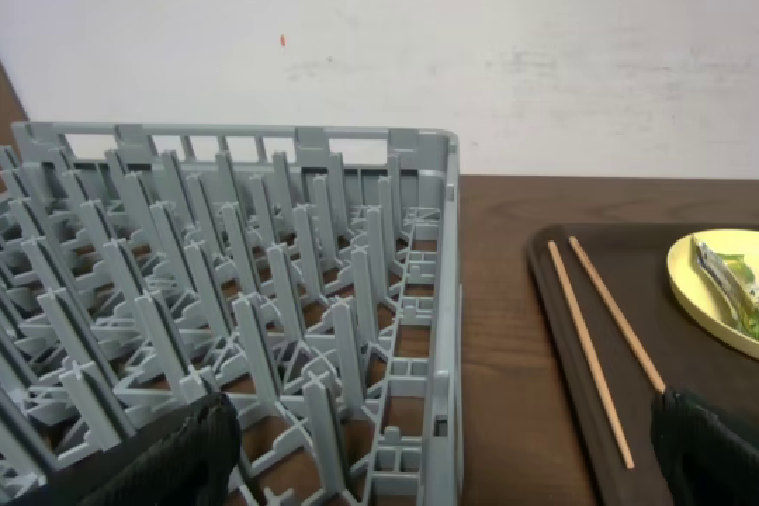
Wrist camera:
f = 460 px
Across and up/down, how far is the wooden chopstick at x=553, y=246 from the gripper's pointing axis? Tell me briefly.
Move the gripper 11.0 cm right and 11.7 cm down.
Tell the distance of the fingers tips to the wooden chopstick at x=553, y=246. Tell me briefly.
roughly 37.0 cm
